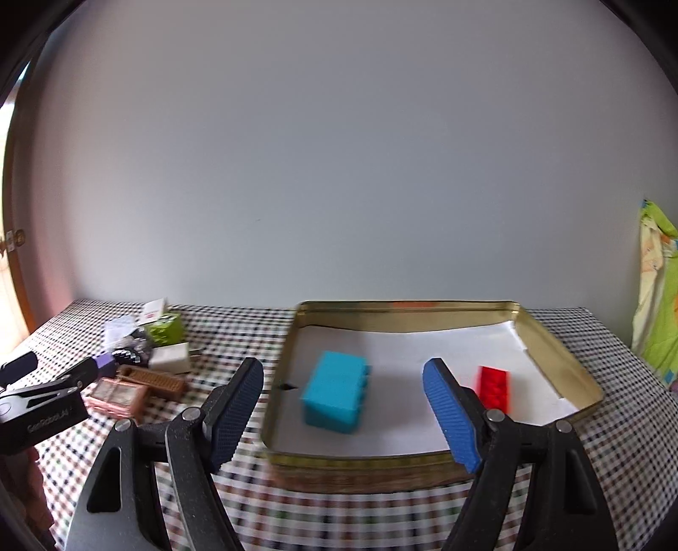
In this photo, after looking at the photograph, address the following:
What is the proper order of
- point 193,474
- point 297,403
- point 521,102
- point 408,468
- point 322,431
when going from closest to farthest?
1. point 193,474
2. point 408,468
3. point 322,431
4. point 297,403
5. point 521,102

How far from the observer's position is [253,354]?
0.288 meters

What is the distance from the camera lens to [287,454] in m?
0.120

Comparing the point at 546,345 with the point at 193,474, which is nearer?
the point at 193,474

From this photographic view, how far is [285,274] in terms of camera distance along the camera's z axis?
0.371m

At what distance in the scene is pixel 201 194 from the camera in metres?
0.326

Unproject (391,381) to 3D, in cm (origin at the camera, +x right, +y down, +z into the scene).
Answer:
(4.9, 8.6, 23.6)

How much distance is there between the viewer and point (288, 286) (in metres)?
0.378

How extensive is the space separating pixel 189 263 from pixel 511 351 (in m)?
0.478

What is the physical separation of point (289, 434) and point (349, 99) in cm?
37.1

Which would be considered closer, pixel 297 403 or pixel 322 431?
pixel 322 431

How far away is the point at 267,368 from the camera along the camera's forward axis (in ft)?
0.877

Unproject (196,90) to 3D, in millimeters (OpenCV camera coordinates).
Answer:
(-214, -299, 256)

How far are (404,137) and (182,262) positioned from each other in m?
0.381

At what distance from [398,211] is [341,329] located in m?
0.170

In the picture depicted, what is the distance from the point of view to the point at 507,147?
0.278m

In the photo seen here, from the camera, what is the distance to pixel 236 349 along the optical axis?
0.967ft

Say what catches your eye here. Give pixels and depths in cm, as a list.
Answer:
- teal plastic brick [334,391]: 18.2 cm
- gold metal tin tray [552,342]: 21.0 cm
